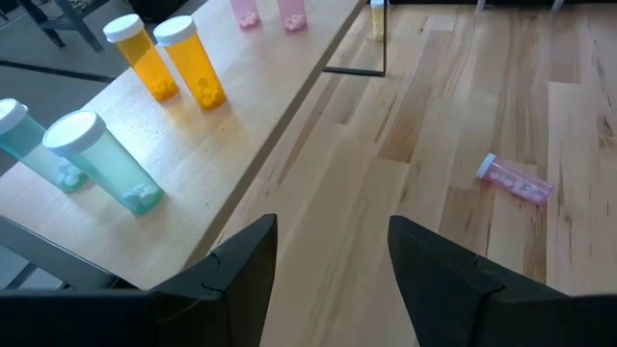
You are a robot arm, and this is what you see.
**Question:** Toward the white cap at pixel (75, 131): must the pink bottle at pixel (527, 187) shift left or right in the frame?
**Answer:** left

**Question:** The white cap at pixel (75, 131) is where the pink bottle at pixel (527, 187) needs to go. Does it have to move closer to the camera or farther from the camera?
**Answer:** closer

**Question:** In the wrist camera image, which vertical direction is the pink bottle at pixel (527, 187) from the white cap at pixel (75, 131)? Reply with down or up.
**Answer:** down

